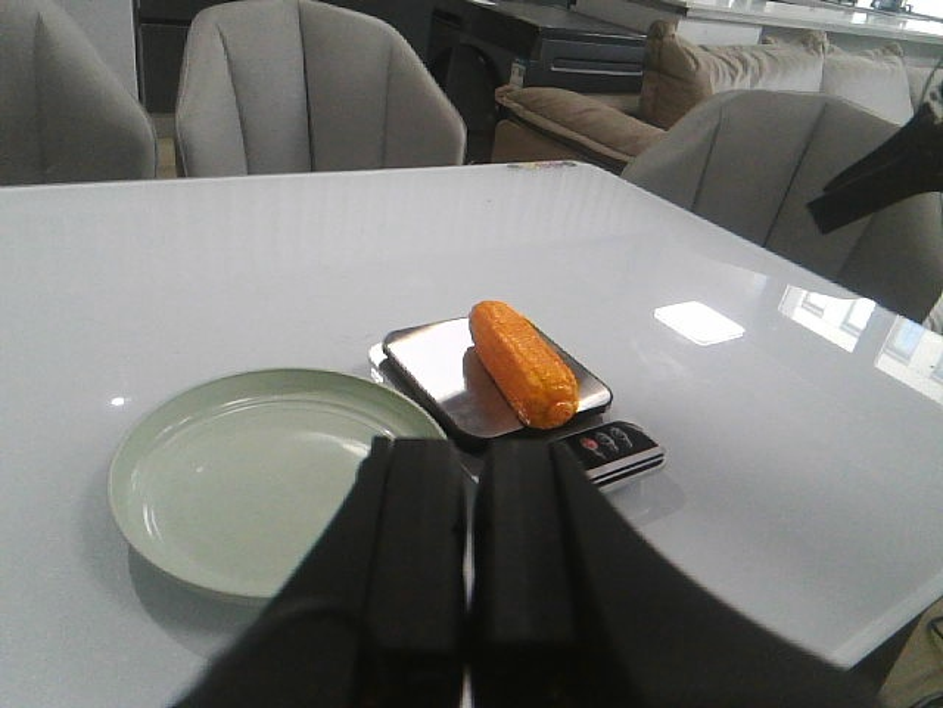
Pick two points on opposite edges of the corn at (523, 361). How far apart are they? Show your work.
Physical size ≈ 4.5 cm
Edge pixels: (495, 381), (547, 345)
Size in pixels = sqrt((547 - 495)^2 + (381 - 345)^2) = 63 px
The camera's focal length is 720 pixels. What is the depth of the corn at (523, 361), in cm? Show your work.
Distance = focal length * physical size / size in pixels = 720 * 4.5 / 63 = 51.4 cm
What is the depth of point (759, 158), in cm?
113.4
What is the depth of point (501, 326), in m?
0.53
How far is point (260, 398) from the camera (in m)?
0.50
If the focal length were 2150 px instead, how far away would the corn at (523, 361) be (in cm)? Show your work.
Distance = focal length * physical size / size in pixels = 2150 * 4.5 / 63 = 153.6 cm
